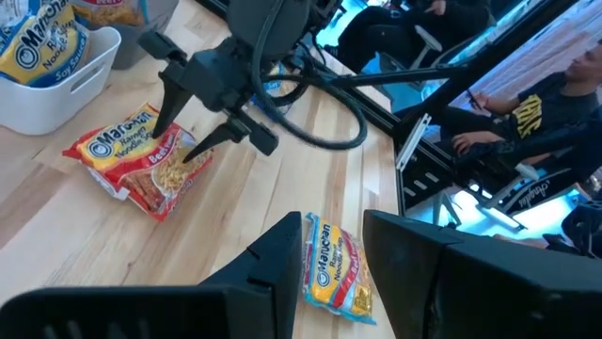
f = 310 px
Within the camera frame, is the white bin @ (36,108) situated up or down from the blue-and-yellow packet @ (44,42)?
Down.
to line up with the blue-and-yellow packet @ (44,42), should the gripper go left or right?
Left.
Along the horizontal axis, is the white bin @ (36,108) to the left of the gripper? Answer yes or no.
Yes.
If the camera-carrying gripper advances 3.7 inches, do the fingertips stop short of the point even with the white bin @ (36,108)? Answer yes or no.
Yes.
